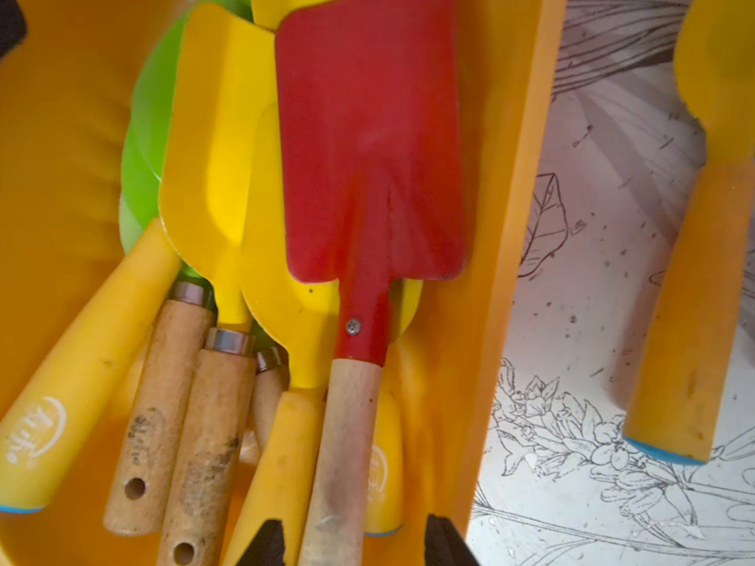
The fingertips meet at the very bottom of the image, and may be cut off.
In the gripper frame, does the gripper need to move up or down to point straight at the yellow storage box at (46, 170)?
up
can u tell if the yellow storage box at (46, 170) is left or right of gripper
left
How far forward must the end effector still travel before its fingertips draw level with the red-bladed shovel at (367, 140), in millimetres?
about 71 mm
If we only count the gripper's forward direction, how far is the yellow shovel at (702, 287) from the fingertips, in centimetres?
about 6.4 cm
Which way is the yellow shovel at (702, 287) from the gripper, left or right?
right
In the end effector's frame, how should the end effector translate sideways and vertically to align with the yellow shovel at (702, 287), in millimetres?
right: 121 mm / up: 39 mm
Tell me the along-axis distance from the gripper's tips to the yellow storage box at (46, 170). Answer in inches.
about 3.0 in
